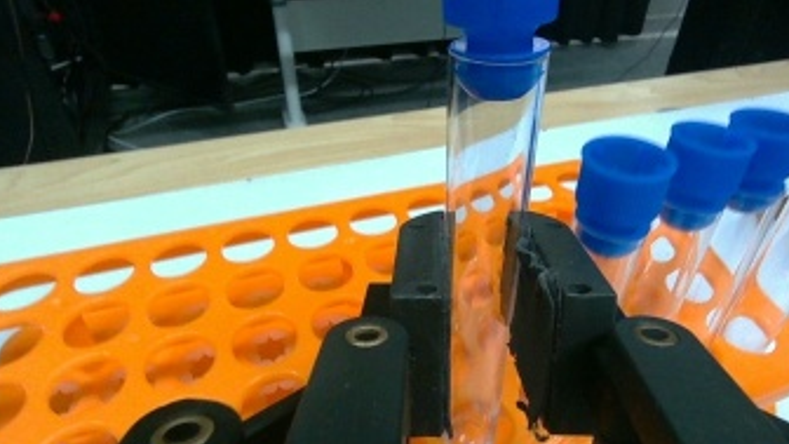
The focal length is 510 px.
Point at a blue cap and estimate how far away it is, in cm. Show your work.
Location: (628, 165)
Edges: (576, 188), (661, 204)
Apparent size = √((661 - 576)² + (204 - 188)²) = 86 px
Physical size ≈ 1.5 cm
Depth = focal length × physical size / apparent size = 510 × 1.5 / 86 = 8.9 cm
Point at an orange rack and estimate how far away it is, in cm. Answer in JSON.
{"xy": [88, 334], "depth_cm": 15.2}
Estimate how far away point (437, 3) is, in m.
1.634
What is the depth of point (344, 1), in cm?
152.3
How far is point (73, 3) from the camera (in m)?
1.555
